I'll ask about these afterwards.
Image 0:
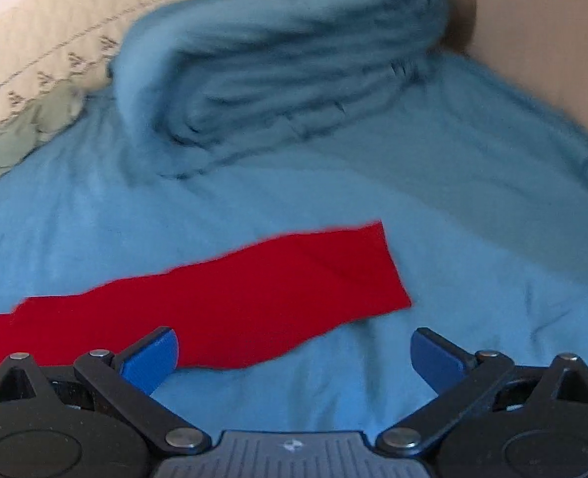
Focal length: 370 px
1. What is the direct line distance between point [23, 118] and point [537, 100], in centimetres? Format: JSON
{"value_cm": 131.3}
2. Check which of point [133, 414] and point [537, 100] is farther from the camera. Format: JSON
{"value": "point [537, 100]"}
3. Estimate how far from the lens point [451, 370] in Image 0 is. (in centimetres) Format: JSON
{"value_cm": 9.3}
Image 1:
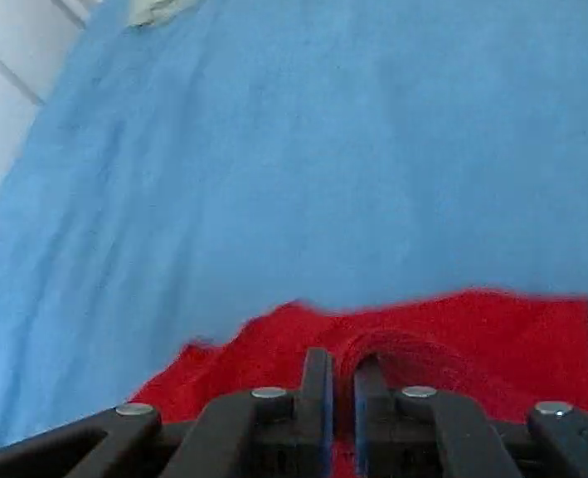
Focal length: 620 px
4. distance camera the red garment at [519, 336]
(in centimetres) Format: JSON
{"value_cm": 29.2}
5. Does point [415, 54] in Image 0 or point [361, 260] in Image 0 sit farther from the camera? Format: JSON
{"value": "point [415, 54] in Image 0"}
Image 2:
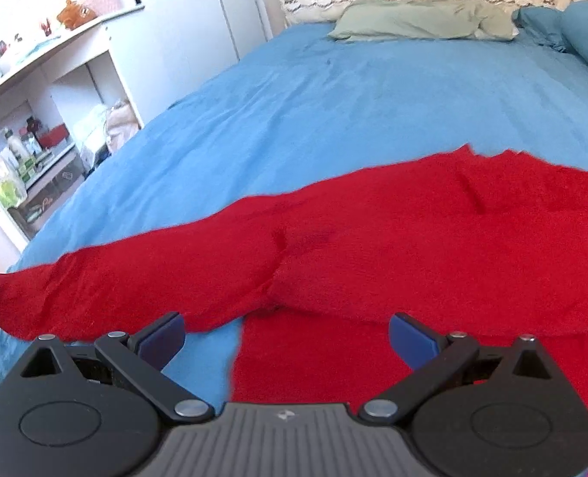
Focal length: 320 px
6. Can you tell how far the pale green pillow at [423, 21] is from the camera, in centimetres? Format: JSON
{"value_cm": 80.8}
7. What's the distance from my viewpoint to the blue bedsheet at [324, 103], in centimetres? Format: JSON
{"value_cm": 49.9}
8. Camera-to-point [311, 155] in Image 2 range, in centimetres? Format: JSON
{"value_cm": 38.3}
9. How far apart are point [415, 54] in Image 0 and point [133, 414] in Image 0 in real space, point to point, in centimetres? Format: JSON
{"value_cm": 55.2}
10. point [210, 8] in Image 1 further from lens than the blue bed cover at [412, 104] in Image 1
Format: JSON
{"value": true}
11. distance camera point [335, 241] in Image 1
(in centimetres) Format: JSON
{"value_cm": 42.5}
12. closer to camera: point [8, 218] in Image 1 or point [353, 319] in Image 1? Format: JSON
{"value": "point [353, 319] in Image 1"}
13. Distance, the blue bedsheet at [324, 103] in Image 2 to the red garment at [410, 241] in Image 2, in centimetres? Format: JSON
{"value_cm": 35.6}
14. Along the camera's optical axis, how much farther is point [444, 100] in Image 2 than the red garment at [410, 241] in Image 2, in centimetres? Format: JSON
{"value_cm": 20.2}
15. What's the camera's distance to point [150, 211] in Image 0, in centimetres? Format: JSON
{"value_cm": 40.6}
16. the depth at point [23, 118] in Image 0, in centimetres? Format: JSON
{"value_cm": 90.9}
